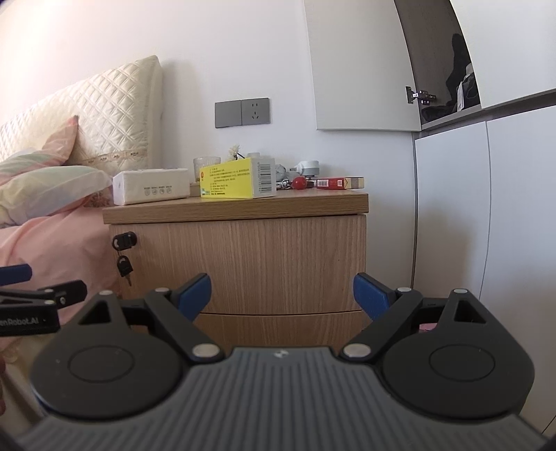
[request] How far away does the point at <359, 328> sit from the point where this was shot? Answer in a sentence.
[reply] The depth is 0.351 m.
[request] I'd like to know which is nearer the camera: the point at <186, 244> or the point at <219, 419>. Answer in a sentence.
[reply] The point at <219, 419> is the nearer one.
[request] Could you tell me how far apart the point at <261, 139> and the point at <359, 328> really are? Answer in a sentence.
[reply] It's about 0.607 m.
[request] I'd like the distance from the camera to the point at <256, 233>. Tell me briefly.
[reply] Maybe 0.341 m.
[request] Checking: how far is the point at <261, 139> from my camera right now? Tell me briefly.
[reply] 0.769 m, roughly.
